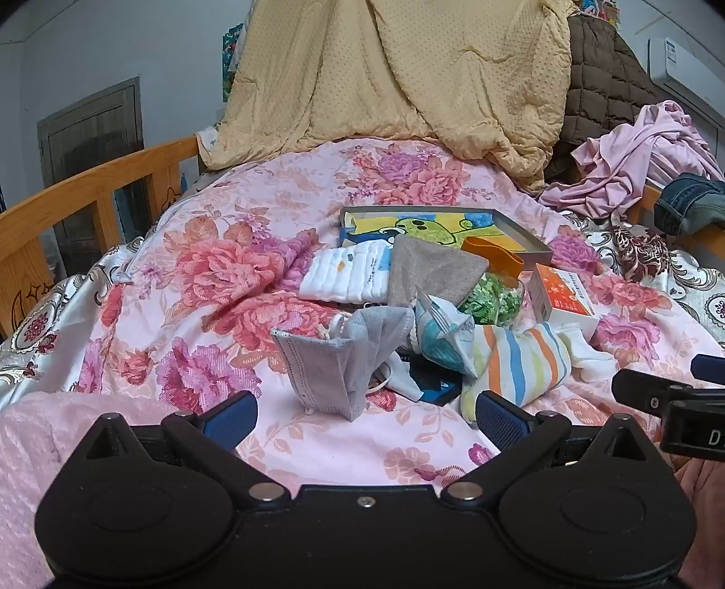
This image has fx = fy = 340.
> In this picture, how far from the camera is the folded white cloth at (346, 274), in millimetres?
395 millimetres.
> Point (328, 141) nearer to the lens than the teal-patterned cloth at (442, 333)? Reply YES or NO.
NO.
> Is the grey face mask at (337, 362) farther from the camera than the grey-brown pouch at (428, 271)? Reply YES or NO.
NO.
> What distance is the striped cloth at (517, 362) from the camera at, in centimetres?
29.1 centimetres.
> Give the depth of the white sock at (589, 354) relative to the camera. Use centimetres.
33.4 centimetres.
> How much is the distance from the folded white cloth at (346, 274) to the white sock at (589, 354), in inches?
12.0 inches.
